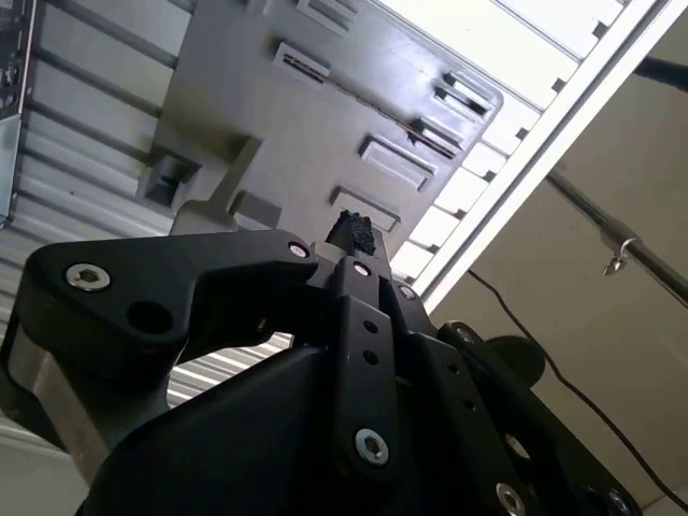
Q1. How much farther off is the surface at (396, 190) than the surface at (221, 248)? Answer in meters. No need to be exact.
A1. 0.25 meters

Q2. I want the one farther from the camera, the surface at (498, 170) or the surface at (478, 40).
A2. The surface at (498, 170)

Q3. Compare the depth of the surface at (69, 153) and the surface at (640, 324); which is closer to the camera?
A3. The surface at (69, 153)

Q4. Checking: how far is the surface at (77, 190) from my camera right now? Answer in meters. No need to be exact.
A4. 0.35 meters

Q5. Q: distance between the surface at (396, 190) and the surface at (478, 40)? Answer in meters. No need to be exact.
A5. 0.12 meters

